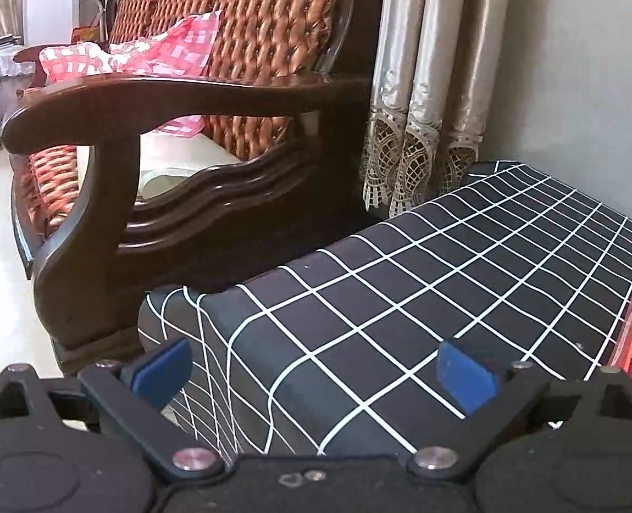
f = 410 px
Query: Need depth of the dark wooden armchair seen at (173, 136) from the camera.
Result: Depth: 777 mm.
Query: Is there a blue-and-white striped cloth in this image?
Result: No
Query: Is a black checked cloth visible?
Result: Yes
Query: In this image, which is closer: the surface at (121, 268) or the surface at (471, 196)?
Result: The surface at (471, 196) is closer to the camera.
